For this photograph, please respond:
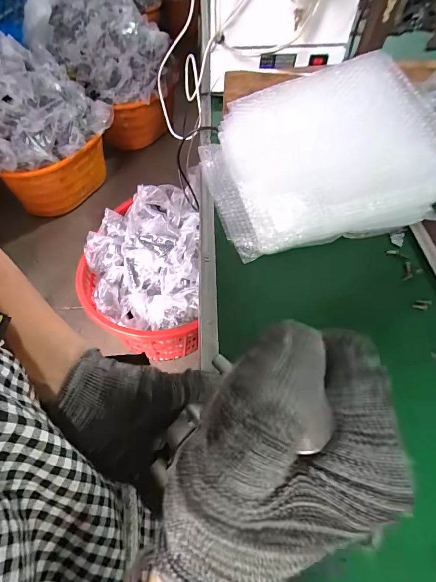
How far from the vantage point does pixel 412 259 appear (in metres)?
0.427

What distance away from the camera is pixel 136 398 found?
0.714 feet

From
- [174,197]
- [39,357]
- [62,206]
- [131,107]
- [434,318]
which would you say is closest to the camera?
[39,357]

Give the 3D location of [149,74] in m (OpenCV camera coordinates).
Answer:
(-0.349, -1.046, 1.508)

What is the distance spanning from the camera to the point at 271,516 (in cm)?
9.8

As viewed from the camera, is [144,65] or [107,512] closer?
[107,512]

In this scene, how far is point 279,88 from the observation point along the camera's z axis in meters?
0.420

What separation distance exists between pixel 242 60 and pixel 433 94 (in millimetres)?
304

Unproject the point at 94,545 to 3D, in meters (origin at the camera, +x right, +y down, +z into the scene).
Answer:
(-0.077, 0.154, 0.190)

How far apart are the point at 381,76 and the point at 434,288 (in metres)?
0.258

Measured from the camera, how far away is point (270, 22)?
1.749ft

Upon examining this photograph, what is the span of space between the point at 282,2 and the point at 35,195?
128.8 cm

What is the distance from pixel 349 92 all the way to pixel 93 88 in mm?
1554

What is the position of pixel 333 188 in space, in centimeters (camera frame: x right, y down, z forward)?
(11.6, -10.8, 35.7)

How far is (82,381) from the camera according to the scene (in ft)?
0.696

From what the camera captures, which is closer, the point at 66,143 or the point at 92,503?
the point at 92,503

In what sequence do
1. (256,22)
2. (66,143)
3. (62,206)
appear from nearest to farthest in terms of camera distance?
(256,22) → (66,143) → (62,206)

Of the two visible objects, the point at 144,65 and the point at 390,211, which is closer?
the point at 390,211

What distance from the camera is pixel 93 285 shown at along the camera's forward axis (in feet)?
3.368

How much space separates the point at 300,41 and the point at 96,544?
71.1 cm

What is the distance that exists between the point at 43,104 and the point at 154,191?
71.8cm

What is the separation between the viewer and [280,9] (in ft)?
1.692

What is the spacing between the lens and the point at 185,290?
3.012 feet
